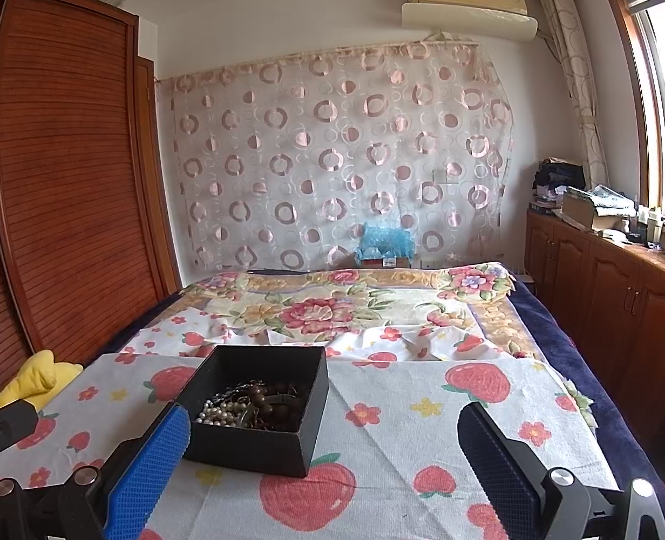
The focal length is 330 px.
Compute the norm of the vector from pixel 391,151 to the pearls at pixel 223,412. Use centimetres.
198.0 centimetres
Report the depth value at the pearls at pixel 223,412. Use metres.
0.290 metres
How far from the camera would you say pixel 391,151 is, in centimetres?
199.2 centimetres
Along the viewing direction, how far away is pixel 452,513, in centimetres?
18.7 centimetres
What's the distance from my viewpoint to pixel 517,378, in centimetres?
33.2 centimetres
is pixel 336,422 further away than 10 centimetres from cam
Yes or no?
Yes
